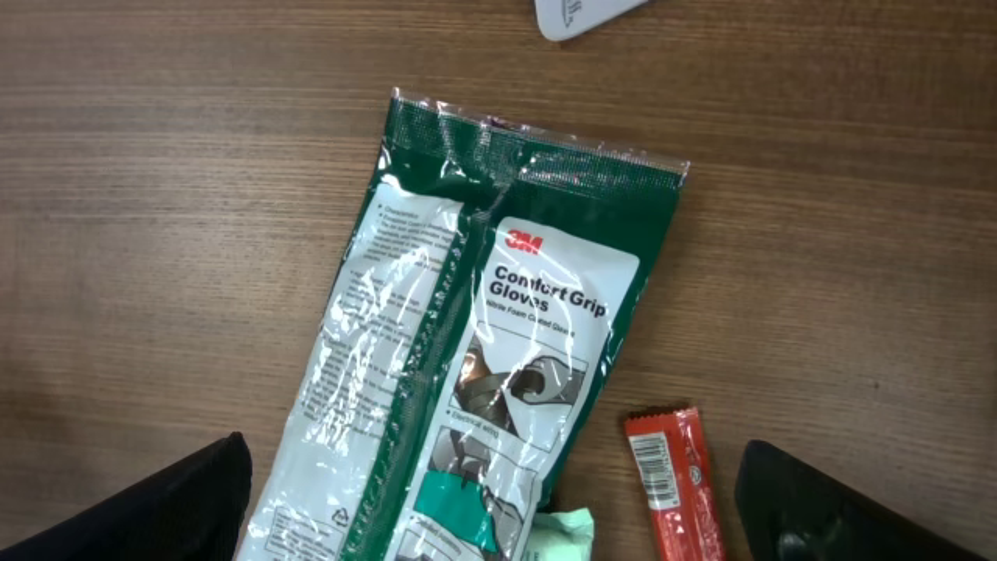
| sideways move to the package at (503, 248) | right by 0.4 cm |
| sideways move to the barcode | right by 6.8 cm |
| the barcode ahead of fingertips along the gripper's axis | 10.2 cm |
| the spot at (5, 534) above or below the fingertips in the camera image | below |
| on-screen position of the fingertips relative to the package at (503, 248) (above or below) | below |
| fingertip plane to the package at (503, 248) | 13.0 cm |
